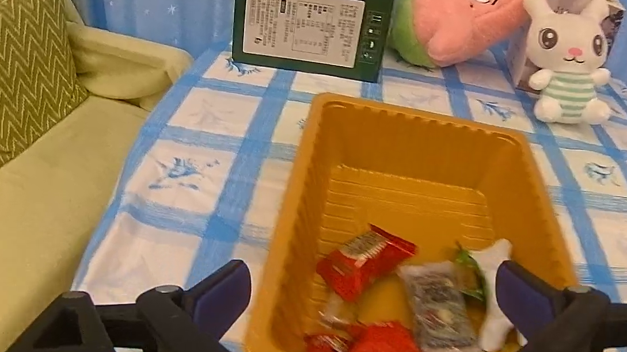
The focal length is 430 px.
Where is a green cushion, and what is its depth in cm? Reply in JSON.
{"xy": [12, 56], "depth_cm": 70.6}
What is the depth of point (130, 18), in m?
1.06
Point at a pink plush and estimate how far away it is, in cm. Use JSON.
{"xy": [457, 19], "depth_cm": 58.0}
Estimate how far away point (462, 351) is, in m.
0.27
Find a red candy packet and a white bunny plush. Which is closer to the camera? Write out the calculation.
Red candy packet: at (373, 253), depth ≈ 30.8 cm
White bunny plush: at (565, 46), depth ≈ 52.7 cm
Depths: 30.8 < 52.7
Closer to the camera: red candy packet
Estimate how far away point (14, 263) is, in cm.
56.8
